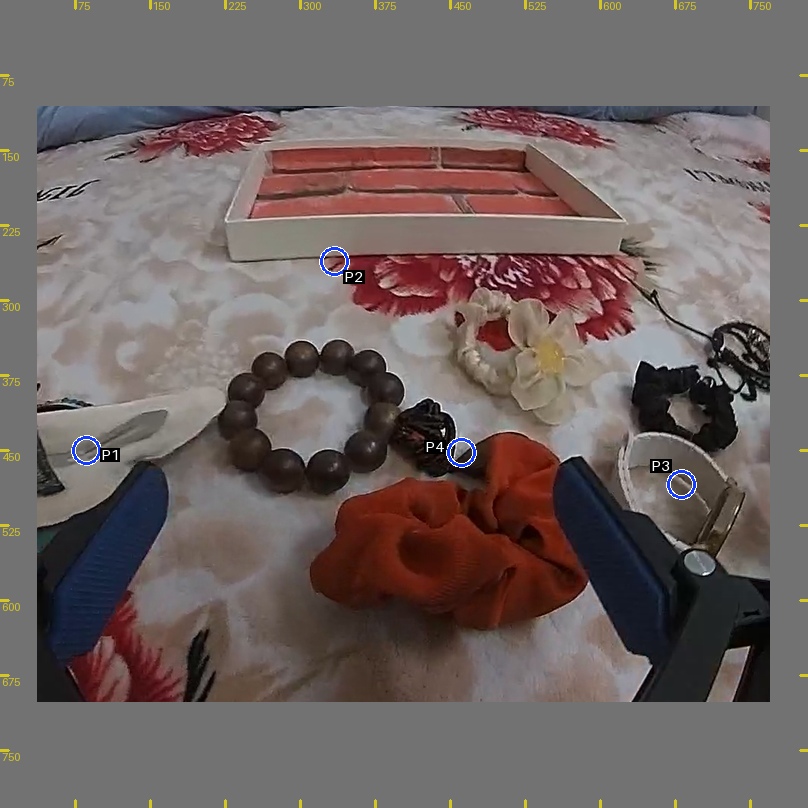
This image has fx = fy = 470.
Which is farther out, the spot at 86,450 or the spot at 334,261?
The spot at 334,261.
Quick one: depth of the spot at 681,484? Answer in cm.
~20 centimetres.
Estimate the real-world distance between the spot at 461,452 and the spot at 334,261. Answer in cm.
~19 centimetres.
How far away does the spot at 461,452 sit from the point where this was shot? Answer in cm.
~22 centimetres.
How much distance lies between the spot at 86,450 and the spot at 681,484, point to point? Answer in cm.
~28 centimetres.
